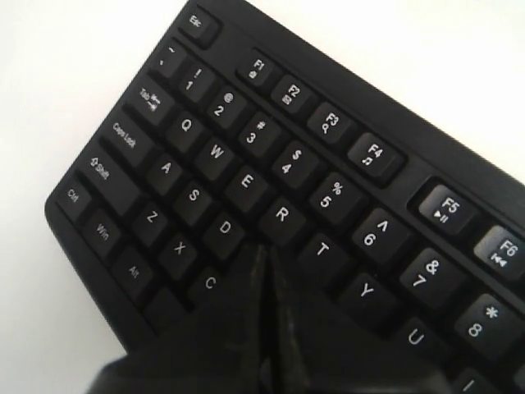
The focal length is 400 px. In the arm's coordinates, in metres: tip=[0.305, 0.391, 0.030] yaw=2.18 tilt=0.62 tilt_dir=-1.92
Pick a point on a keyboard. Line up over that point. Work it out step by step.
Keyboard: at (241, 137)
Where the gripper would land: (290, 286)
Error right in the picture ≈ -0.021 m
Error up in the picture ≈ 0.055 m
Picture right, in the arm's axes = (cos(yaw), sin(yaw)) = (cos(2.18), sin(2.18)) = (-0.572, 0.820)
Picture up, in the arm's axes = (-sin(yaw), cos(yaw)) = (-0.820, -0.572)
Move = error right * picture right + error up * picture up = -0.021 * (-0.572, 0.820) + 0.055 * (-0.820, -0.572) = (-0.033, -0.049) m
New position = tip + move = (0.305, 0.391) + (-0.033, -0.049) = (0.272, 0.342) m
Length of the move = sqrt((-0.033)^2 + (-0.049)^2) = 0.059 m
Already lined up (within 0.02 m)? 0.059 >= 0.02, so no
